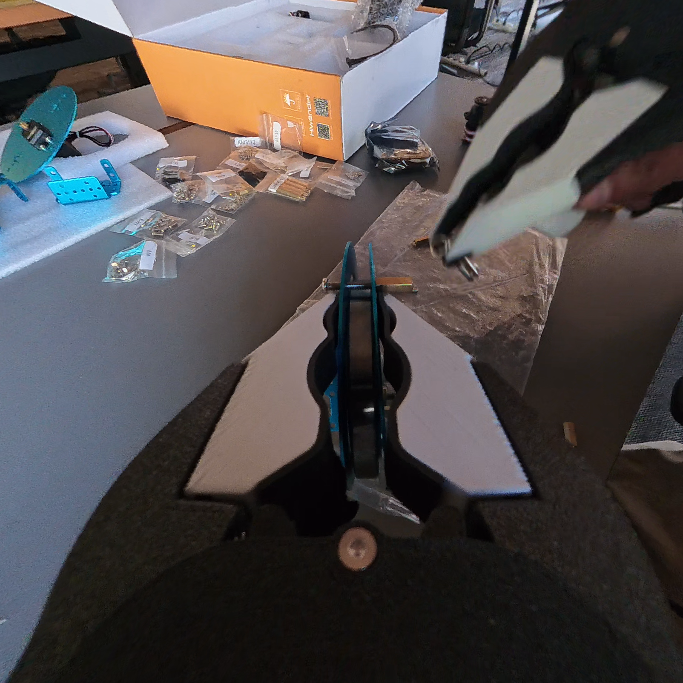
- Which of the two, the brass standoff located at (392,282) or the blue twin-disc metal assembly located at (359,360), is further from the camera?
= brass standoff
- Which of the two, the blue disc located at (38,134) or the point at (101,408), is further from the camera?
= blue disc located at (38,134)
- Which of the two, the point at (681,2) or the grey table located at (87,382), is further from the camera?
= grey table located at (87,382)
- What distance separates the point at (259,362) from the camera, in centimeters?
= 9.6
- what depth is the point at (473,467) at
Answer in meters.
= 0.067
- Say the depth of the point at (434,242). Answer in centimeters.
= 18.2
